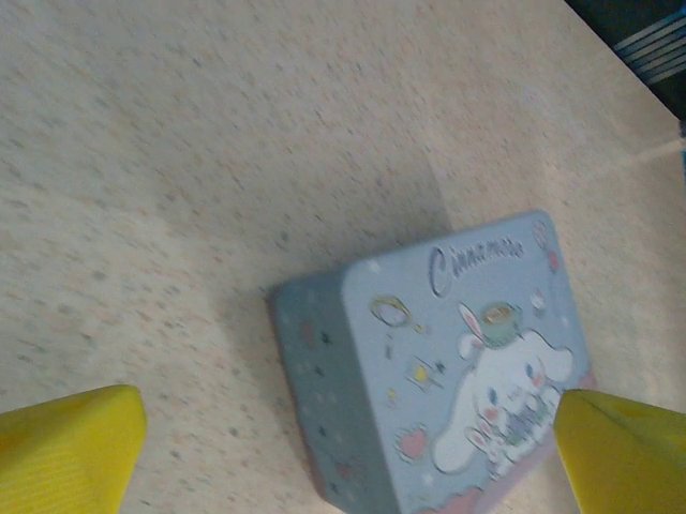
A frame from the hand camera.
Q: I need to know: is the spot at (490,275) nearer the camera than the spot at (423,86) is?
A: yes
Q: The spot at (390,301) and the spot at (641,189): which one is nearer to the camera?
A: the spot at (390,301)
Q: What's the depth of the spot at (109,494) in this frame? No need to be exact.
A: about 8cm
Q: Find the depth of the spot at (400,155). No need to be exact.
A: about 30cm
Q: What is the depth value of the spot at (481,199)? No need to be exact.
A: about 35cm
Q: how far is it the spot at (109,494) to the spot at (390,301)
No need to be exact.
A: about 12cm
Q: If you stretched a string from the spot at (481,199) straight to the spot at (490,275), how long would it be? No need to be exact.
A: about 15cm
